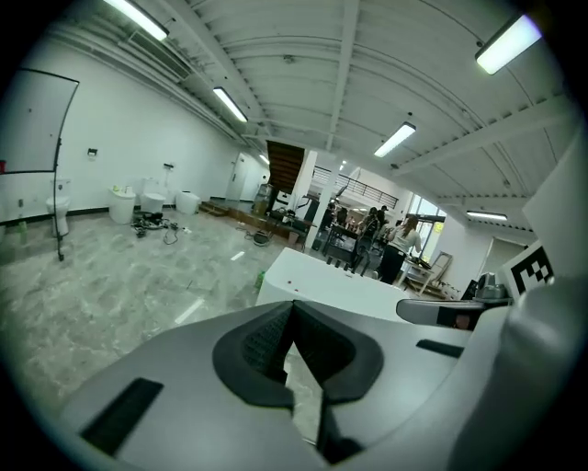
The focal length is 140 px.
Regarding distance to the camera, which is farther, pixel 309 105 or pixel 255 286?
pixel 309 105

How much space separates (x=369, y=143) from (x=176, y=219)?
15.910ft

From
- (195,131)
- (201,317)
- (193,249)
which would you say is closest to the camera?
(201,317)

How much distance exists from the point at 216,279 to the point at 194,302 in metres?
0.43

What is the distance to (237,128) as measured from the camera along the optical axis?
3.77m

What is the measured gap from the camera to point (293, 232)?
13.202ft

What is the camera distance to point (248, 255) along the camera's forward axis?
2340 mm

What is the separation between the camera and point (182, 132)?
2395 mm

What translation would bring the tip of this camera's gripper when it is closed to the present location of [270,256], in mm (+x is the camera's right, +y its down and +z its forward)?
(-451, 379, 2514)

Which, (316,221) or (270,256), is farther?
(316,221)

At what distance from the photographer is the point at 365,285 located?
51.11 inches

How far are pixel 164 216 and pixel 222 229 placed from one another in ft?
4.54

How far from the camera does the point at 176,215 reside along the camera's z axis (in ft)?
9.08

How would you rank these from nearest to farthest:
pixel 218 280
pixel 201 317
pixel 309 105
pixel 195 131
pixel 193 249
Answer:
pixel 201 317 < pixel 218 280 < pixel 193 249 < pixel 309 105 < pixel 195 131

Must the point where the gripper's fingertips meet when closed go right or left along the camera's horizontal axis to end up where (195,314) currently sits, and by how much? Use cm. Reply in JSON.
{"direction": "left", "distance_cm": 82.7}

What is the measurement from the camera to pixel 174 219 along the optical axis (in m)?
2.52

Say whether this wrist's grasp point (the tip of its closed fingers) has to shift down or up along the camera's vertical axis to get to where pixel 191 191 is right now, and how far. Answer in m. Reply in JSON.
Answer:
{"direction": "up", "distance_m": 1.329}

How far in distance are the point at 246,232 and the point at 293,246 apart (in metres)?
1.28

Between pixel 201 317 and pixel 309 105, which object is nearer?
pixel 201 317

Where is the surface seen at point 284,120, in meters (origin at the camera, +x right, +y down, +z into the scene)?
(-0.239, -2.916, 2.986)

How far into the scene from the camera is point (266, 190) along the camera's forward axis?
203.39 inches

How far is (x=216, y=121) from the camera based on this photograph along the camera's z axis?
2964 mm

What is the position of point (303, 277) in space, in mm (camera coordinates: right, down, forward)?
(109, 477, 1475)

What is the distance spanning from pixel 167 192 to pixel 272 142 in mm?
3601

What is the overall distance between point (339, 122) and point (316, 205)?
2424 millimetres

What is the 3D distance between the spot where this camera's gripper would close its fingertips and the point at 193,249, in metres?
2.27

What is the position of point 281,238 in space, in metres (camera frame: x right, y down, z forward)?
(-0.351, 0.146, 4.020)
